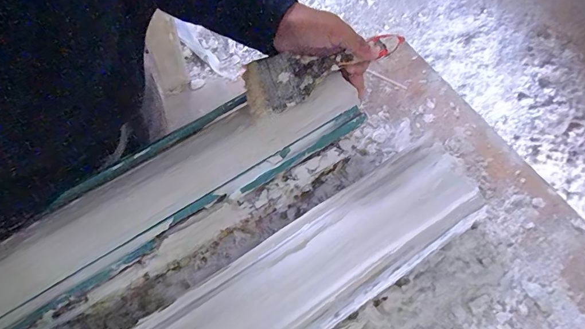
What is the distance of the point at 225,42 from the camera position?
1.539 meters

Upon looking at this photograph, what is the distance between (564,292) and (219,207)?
14.69 inches

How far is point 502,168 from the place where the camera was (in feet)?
1.537

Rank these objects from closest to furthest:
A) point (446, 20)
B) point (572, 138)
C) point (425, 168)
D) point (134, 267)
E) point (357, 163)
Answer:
point (134, 267)
point (425, 168)
point (357, 163)
point (572, 138)
point (446, 20)

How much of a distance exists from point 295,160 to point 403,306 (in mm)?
183

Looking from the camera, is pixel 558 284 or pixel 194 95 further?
pixel 194 95

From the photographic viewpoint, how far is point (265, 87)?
0.388 m

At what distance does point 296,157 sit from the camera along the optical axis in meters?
0.404

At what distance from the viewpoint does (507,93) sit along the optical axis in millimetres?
1539

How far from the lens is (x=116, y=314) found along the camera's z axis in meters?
0.392

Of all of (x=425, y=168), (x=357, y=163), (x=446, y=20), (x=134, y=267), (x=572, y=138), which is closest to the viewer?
(x=134, y=267)

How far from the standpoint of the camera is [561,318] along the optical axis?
405 mm

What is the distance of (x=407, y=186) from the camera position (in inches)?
15.64

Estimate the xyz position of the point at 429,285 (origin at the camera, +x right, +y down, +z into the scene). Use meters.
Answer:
(0.140, 0.124, 0.400)

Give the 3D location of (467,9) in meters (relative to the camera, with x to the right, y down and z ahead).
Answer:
(0.803, -0.718, 1.712)

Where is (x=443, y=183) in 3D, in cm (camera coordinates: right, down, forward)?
(15.7, 1.9, 40.0)

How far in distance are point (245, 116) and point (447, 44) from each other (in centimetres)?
151.2

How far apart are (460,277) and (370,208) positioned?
12.0cm

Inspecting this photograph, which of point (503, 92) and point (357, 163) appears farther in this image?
point (503, 92)

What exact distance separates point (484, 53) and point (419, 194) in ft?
4.837

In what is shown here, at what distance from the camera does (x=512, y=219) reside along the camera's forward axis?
44.2 cm

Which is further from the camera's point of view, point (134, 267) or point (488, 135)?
point (488, 135)
